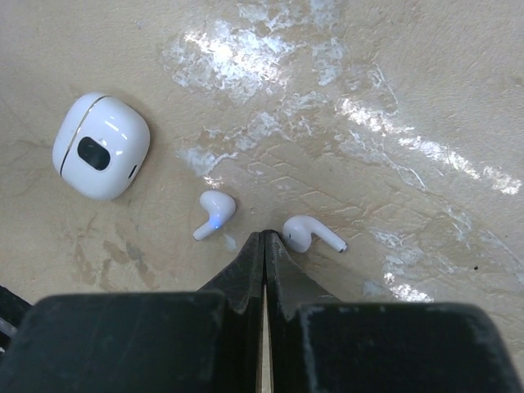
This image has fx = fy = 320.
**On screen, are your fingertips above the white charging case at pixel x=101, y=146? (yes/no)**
No

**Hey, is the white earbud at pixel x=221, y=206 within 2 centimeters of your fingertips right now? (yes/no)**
No

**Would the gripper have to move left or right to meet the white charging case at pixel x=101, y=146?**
Left

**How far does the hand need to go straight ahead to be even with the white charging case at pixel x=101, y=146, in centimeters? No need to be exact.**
4 centimeters

